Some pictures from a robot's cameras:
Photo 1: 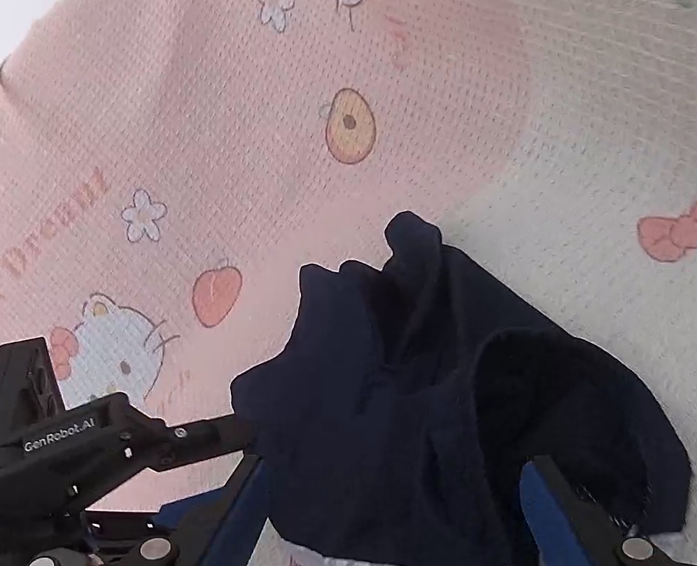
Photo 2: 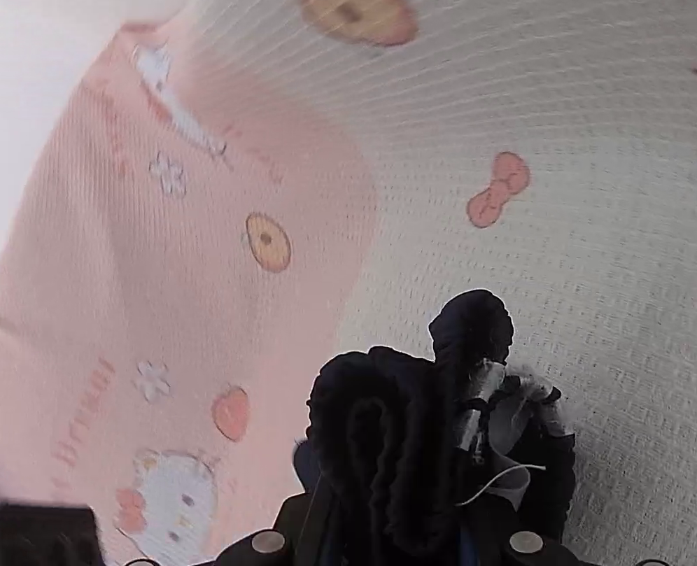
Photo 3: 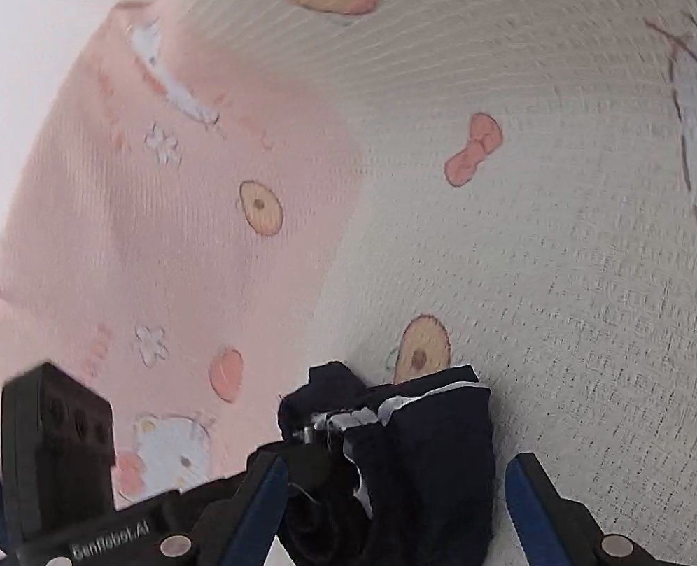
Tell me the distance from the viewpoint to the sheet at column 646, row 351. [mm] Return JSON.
{"answer_mm": 139}
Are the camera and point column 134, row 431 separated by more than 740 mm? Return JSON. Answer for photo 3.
{"answer": false}
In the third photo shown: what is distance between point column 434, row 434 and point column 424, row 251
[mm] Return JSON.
{"answer_mm": 138}
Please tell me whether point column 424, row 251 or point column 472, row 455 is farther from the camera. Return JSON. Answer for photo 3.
{"answer": "point column 424, row 251"}
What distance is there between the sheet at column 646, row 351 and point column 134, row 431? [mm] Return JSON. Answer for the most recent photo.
{"answer_mm": 590}
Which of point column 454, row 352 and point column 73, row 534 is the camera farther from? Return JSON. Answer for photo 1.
{"answer": "point column 454, row 352"}
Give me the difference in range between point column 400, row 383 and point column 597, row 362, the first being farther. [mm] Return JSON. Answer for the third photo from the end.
{"answer_mm": 67}
